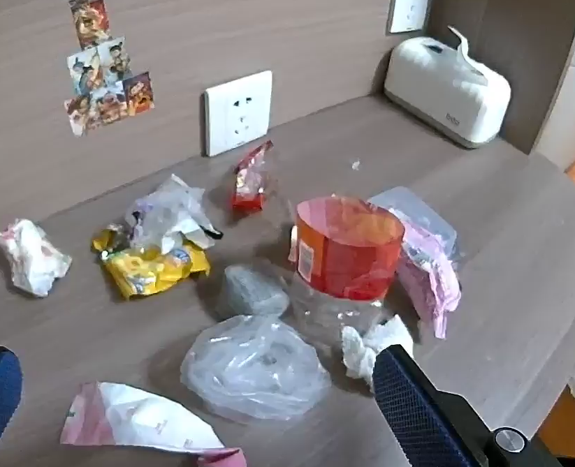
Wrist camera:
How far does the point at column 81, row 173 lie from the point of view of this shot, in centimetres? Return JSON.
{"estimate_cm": 37.6}
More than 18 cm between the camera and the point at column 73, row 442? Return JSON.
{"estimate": true}
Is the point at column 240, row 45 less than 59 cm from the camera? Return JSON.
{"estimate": true}
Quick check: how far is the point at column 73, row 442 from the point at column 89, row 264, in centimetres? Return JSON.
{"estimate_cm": 16.4}
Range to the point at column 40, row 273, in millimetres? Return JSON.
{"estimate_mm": 301}
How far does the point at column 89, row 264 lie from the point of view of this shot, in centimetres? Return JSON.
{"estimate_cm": 34.7}
